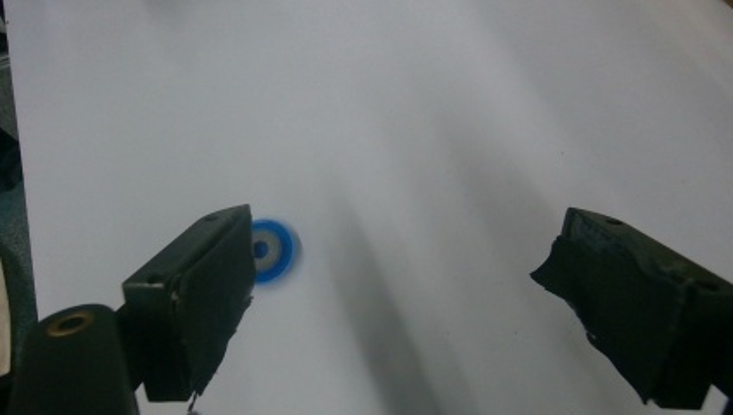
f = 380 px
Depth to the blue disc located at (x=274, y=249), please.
Depth: 16.5 centimeters.
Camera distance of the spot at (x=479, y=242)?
It's 16.8 centimeters away.
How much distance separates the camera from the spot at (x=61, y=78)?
The depth is 21.4 centimeters.
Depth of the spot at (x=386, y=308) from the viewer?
That's 16.1 centimeters.
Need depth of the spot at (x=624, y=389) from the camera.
Close to 14.5 centimeters.
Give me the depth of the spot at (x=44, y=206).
Roughly 18.7 centimeters.
